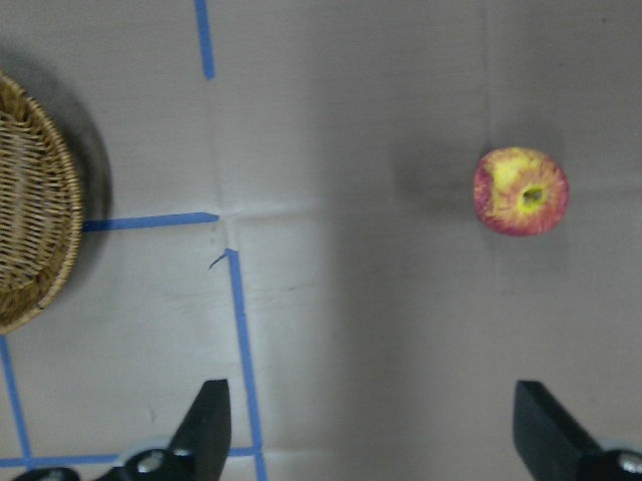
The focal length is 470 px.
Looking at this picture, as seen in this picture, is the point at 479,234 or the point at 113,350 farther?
the point at 113,350

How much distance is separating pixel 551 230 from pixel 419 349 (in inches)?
6.31

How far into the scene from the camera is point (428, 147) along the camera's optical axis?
16.03 inches

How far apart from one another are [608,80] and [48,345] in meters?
0.56

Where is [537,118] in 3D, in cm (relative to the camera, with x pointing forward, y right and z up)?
(40.0, 17.7, 10.4)

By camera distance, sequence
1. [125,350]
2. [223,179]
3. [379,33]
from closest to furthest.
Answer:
[379,33]
[223,179]
[125,350]

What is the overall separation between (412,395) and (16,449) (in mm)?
405

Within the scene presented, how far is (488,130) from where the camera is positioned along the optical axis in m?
0.40

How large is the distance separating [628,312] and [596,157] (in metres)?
0.15

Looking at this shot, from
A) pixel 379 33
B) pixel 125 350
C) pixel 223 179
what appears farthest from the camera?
pixel 125 350

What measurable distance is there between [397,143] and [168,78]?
206 mm

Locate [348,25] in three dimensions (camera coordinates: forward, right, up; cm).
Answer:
(38.9, 1.6, 17.9)

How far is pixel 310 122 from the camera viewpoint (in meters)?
0.41

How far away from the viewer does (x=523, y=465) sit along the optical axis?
0.46 meters

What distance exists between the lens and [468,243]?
1.384 ft

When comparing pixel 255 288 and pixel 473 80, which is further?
pixel 255 288

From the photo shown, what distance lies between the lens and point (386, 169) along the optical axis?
412 mm

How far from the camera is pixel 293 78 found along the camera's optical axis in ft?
1.31

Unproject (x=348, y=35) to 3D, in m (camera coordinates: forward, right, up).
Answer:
(0.391, 0.016, 0.171)

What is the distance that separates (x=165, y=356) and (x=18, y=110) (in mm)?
251

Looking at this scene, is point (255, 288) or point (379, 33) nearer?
point (379, 33)

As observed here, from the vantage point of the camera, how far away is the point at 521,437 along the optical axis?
0.439ft

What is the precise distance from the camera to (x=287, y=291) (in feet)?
1.43
